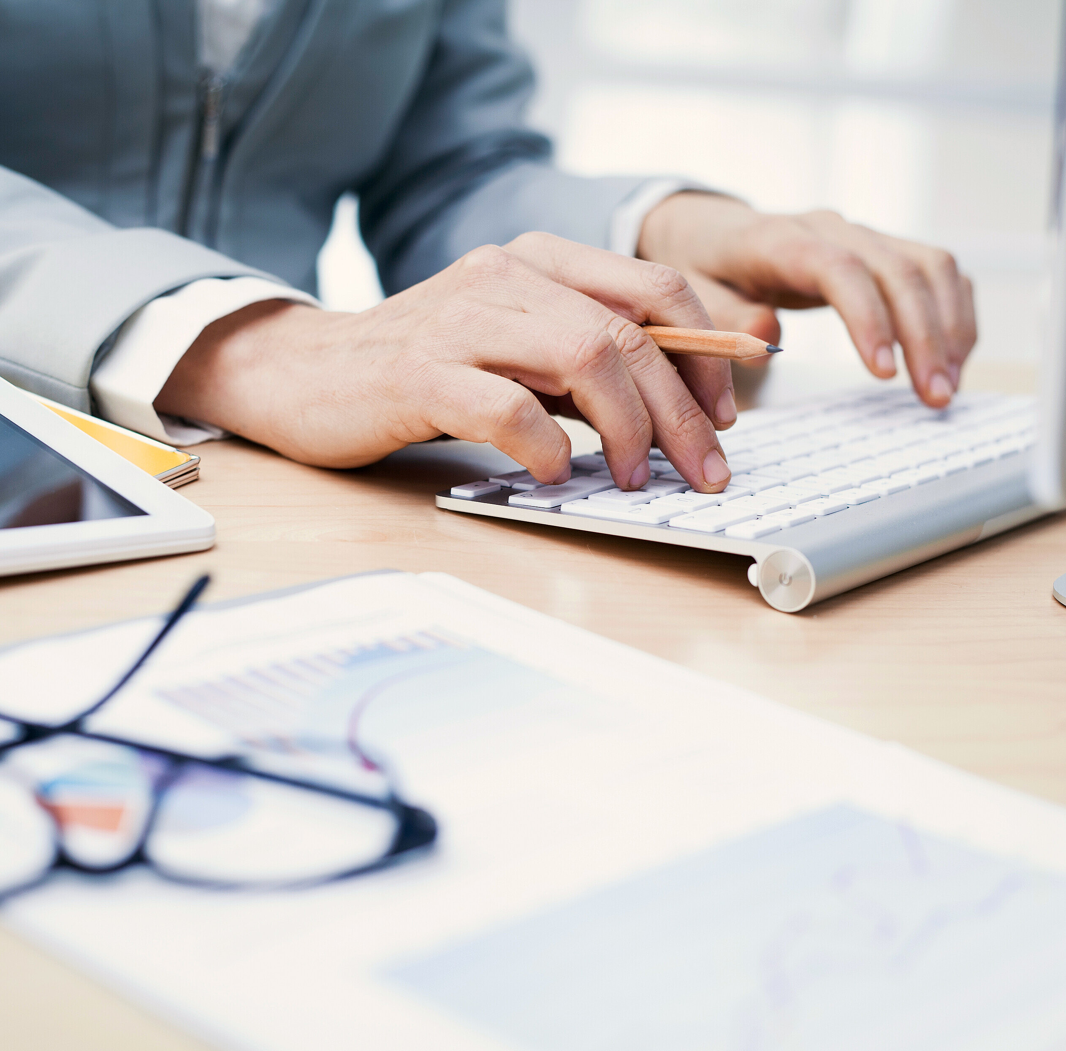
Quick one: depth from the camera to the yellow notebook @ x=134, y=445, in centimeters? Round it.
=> About 55 cm
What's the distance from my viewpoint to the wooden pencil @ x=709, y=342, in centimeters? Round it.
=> About 54 cm
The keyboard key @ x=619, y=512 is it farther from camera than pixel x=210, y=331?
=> No
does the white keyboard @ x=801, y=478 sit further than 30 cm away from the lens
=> Yes
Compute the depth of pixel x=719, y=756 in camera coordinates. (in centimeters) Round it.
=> About 38 cm
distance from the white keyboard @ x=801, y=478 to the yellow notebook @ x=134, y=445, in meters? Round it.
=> About 0.22 m
